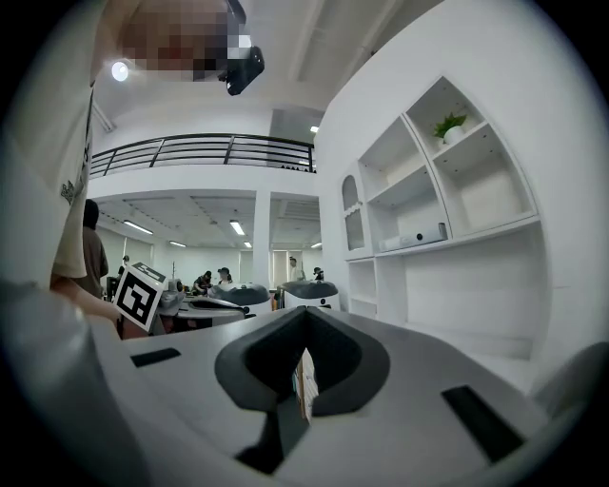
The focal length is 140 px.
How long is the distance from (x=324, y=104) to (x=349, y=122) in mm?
2855

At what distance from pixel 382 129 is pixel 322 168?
1.359m

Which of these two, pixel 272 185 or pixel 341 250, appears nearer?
pixel 341 250

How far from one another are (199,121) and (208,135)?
91.8 centimetres

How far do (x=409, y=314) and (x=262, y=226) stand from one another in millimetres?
1919

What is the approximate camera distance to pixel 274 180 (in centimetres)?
218.3

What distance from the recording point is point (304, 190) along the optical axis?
7.539ft

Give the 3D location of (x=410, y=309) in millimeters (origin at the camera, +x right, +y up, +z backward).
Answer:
(636, -444, -714)

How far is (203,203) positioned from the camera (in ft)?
8.958

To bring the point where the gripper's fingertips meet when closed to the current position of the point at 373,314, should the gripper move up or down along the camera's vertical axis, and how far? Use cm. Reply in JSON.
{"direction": "down", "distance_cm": 53.3}

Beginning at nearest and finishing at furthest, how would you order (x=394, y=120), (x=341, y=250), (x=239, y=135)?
(x=394, y=120) < (x=341, y=250) < (x=239, y=135)

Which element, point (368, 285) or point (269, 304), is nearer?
point (368, 285)

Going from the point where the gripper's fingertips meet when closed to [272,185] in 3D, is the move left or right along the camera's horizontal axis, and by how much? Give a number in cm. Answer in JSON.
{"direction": "left", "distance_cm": 52.8}

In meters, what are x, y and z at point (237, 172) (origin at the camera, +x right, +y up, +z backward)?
(-1.094, 1.021, -2.035)

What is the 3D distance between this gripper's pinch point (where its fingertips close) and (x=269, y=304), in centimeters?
121.5

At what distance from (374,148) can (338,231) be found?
1.010m

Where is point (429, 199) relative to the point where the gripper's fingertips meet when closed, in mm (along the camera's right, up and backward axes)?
(663, 256, -511)

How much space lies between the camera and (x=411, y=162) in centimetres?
71.1

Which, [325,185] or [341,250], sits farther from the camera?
[325,185]

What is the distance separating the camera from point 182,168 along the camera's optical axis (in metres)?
1.794

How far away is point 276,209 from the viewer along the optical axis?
313.9 centimetres

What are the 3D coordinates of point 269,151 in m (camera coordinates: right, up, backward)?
(-0.711, 1.647, -2.489)

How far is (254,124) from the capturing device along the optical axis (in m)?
2.749

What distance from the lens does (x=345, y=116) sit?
1423 millimetres

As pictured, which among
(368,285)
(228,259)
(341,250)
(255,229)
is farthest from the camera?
(228,259)

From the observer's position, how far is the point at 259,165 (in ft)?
7.882

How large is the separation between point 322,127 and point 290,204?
1.655m
